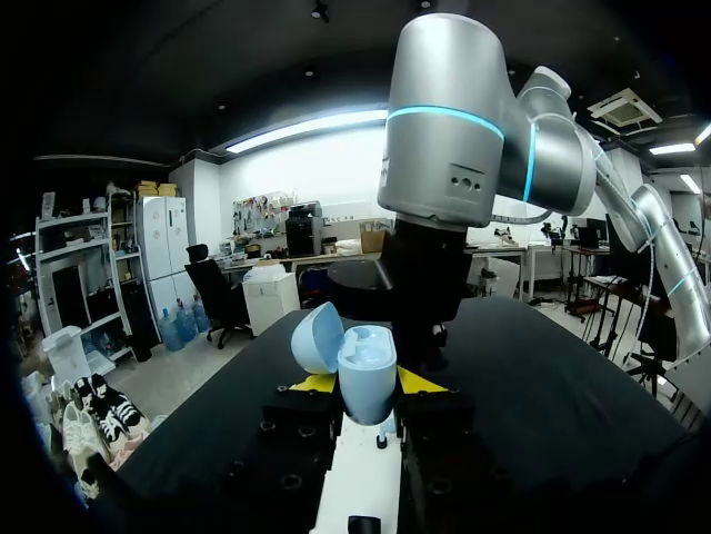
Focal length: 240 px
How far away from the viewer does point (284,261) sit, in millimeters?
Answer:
2589 millimeters
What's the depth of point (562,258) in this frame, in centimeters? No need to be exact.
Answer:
274 centimeters
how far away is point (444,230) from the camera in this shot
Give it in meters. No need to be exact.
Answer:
0.16 meters
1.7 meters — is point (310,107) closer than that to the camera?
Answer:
no
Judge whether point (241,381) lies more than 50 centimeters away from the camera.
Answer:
no
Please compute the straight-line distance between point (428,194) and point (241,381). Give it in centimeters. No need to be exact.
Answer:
39 centimeters
